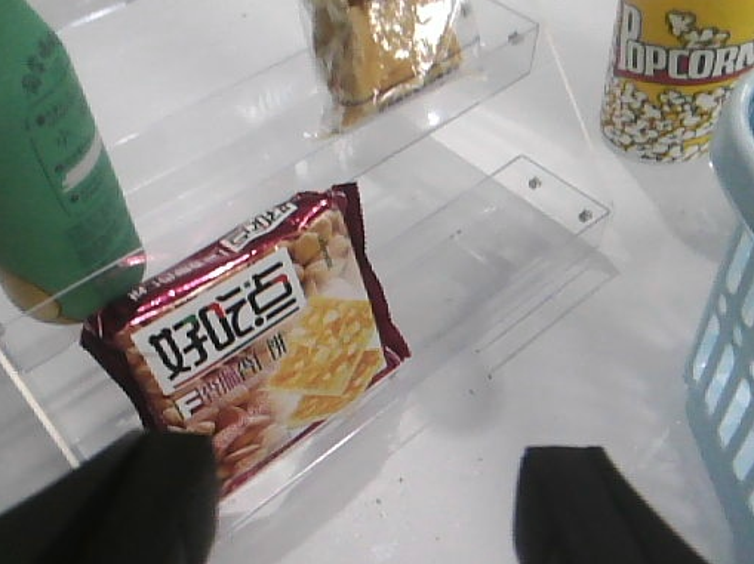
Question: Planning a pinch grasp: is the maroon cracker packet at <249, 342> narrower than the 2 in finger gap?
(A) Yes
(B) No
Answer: (B)

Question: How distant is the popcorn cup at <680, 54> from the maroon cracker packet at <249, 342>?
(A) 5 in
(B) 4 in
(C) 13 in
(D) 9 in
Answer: (C)

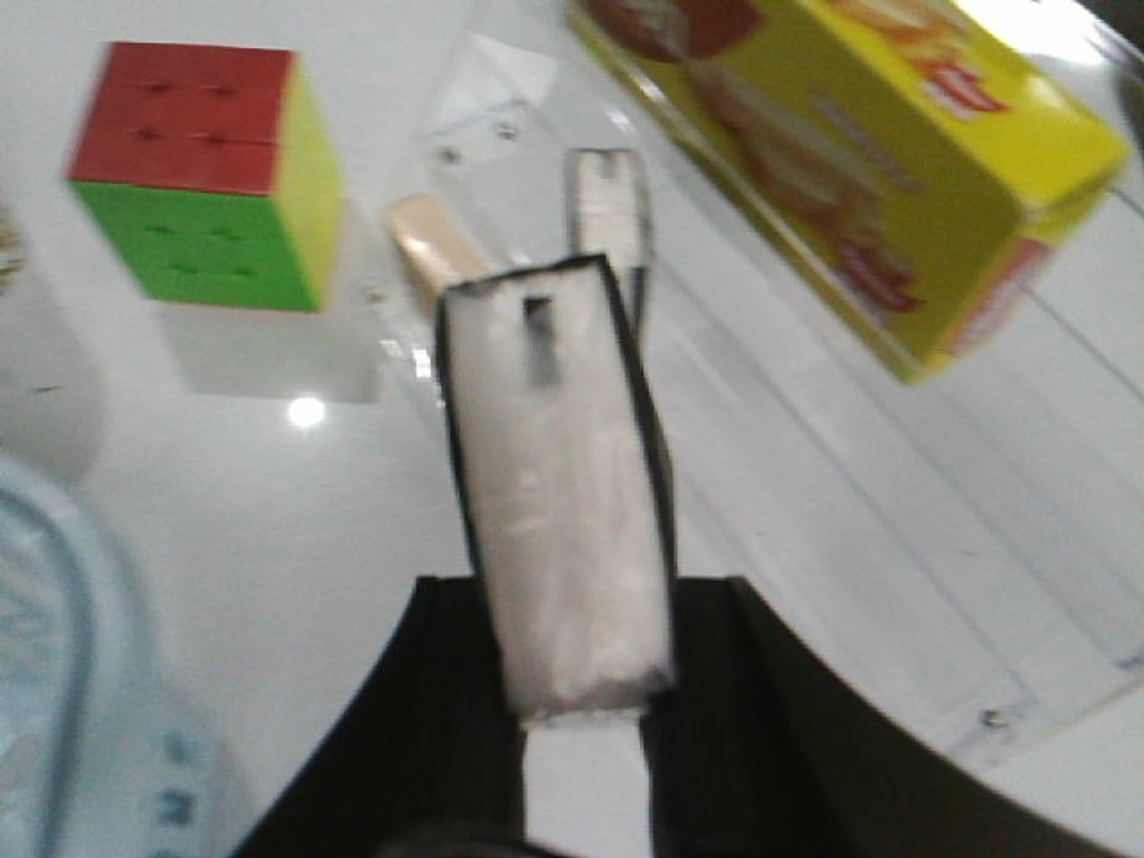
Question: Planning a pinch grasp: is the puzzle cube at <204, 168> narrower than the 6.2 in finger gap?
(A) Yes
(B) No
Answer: (A)

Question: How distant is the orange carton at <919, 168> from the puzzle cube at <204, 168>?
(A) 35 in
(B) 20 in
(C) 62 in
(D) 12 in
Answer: (D)

